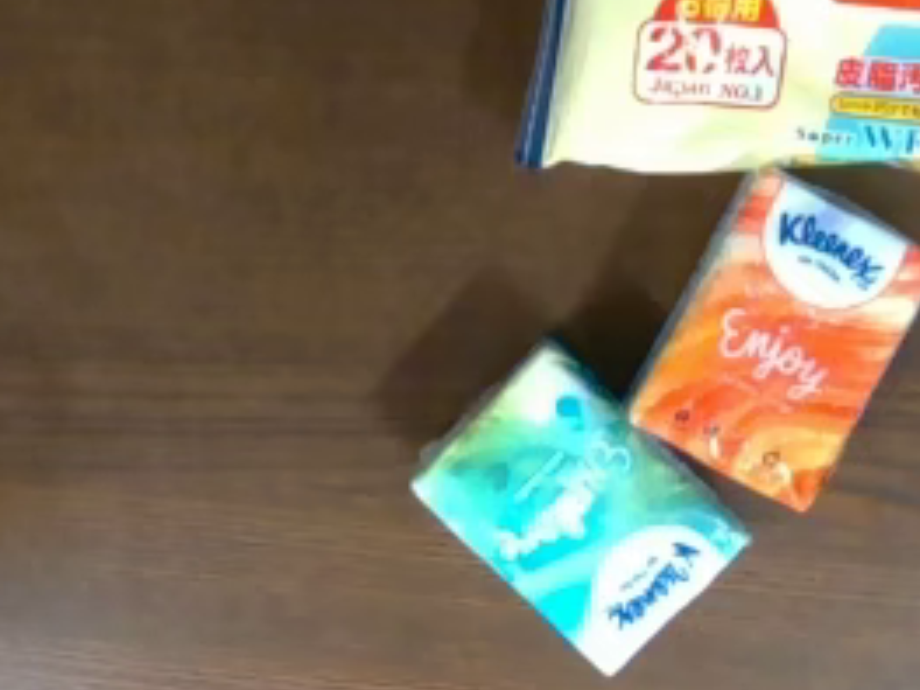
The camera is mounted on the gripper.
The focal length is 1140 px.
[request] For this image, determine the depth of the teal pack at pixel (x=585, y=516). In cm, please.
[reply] 29.3 centimeters, roughly.
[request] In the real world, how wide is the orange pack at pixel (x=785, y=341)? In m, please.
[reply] About 0.053 meters, judging by the image.
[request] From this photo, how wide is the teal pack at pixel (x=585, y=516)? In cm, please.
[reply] I'd put it at 5.2 centimeters.
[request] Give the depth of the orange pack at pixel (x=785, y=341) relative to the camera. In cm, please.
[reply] It's roughly 28.8 centimeters from the lens.
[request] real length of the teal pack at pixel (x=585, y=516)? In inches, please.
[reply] Around 2.9 inches long.
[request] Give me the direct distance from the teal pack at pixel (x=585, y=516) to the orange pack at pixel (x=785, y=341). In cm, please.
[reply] 6.8 centimeters or so.
